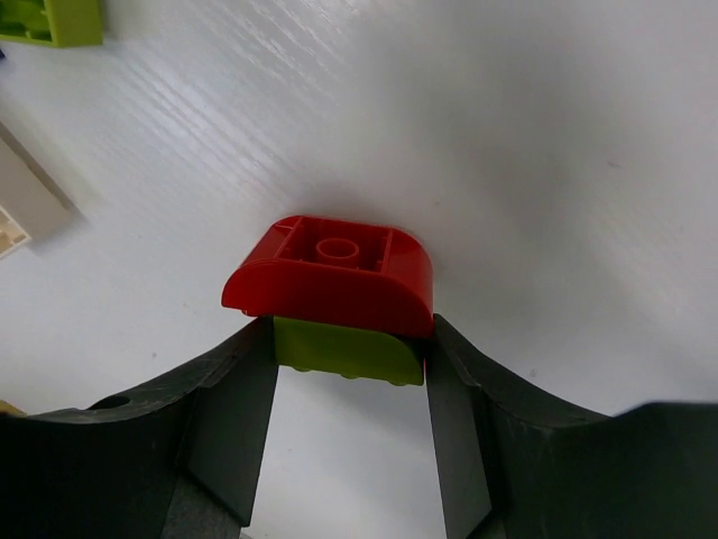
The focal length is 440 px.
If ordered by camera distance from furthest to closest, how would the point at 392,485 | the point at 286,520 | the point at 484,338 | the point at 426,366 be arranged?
1. the point at 286,520
2. the point at 392,485
3. the point at 484,338
4. the point at 426,366

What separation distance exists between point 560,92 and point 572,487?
11.2cm

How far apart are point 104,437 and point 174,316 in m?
0.136

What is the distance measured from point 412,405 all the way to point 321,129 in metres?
0.121

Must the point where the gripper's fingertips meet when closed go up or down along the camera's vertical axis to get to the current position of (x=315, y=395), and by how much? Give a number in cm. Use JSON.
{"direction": "down", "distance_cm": 3.8}

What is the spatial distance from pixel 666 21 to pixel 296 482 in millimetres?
238

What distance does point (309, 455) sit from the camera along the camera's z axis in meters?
0.214

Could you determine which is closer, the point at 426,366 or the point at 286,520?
the point at 426,366

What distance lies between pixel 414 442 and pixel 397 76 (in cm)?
15.7

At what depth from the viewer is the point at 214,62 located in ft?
0.428

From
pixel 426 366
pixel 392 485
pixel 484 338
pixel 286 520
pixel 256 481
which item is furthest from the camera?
pixel 286 520

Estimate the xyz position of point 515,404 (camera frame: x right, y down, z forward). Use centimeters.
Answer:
(2.5, 2.3, 7.4)

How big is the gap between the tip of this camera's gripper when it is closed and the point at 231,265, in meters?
0.052

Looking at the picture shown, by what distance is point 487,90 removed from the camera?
12.7 cm

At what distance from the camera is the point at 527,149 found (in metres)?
0.135

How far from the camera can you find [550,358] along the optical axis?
172 millimetres

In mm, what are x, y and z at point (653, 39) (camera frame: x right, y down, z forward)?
(77, -61, 118)

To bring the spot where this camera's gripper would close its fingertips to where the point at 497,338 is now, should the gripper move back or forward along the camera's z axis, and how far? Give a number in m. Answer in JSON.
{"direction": "forward", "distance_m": 0.021}

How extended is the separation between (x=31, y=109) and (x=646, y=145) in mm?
195

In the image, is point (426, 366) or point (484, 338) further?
point (484, 338)

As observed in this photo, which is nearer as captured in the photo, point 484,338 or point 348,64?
point 348,64

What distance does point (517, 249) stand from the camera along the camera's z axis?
151mm

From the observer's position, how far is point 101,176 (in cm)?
15.2

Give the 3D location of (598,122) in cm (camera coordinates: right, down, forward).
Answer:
(6.8, -4.2, 12.9)

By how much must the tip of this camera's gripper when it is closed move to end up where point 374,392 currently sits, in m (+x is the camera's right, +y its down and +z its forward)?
(0.008, 0.035, 0.040)

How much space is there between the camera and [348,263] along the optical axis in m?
0.129

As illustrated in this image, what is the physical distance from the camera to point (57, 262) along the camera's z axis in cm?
17.1
